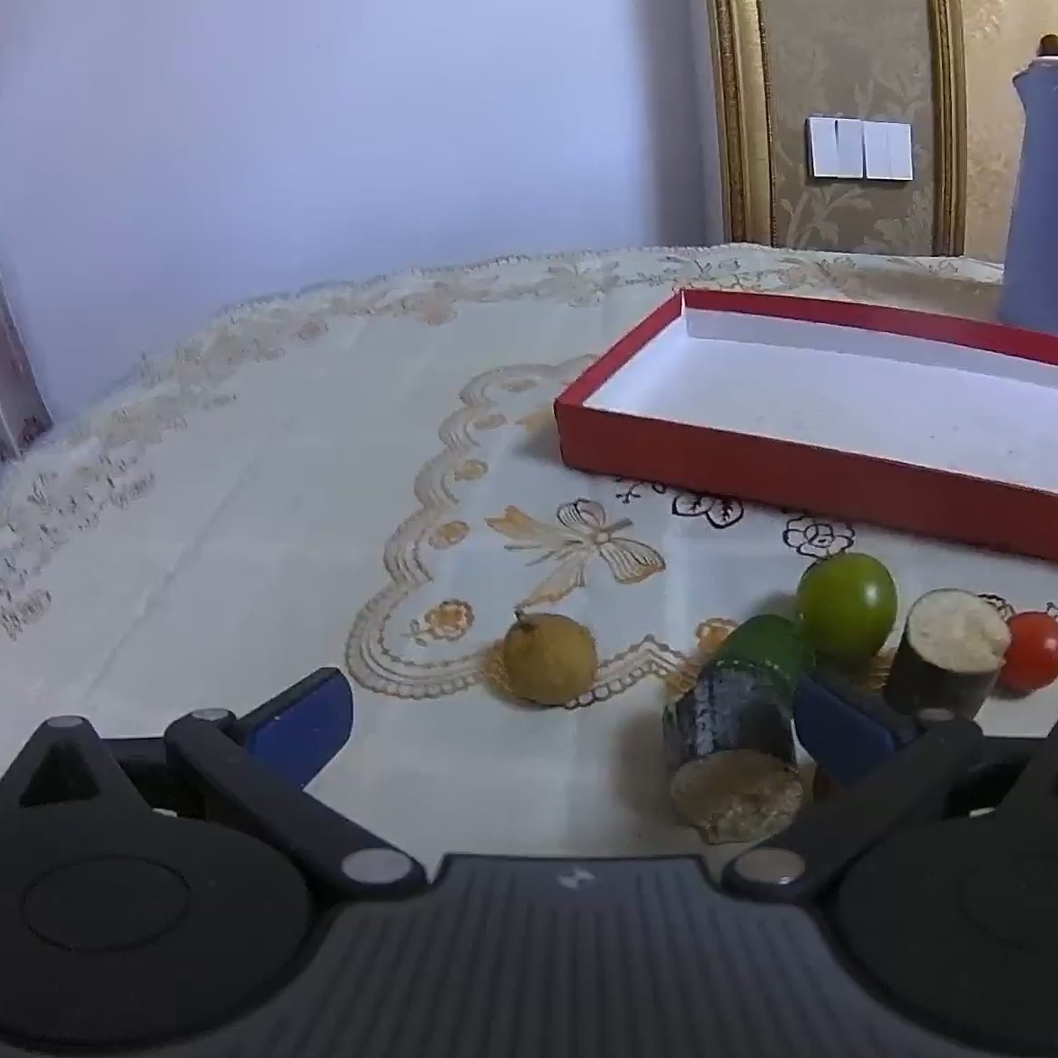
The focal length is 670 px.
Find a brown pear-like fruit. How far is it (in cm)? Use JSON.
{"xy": [551, 660], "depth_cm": 19.4}
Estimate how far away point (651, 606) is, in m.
0.235
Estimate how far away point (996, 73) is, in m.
0.754
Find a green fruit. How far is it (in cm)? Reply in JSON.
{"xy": [847, 597], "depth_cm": 19.2}
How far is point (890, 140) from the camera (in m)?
0.788
